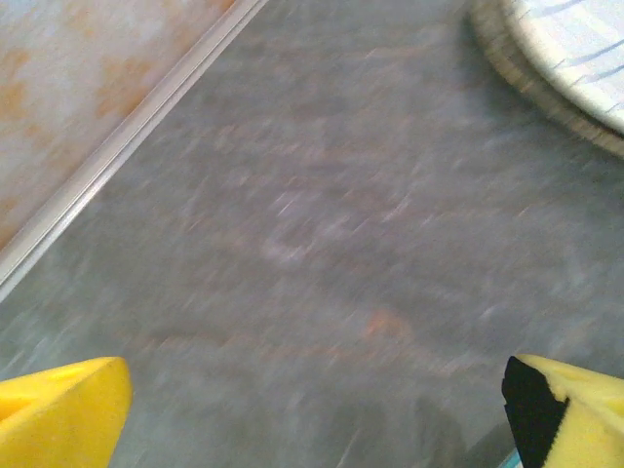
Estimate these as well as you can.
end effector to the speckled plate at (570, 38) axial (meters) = 0.147
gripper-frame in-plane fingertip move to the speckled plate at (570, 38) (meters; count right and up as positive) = [0.129, 0.078]
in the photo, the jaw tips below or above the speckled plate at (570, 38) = below
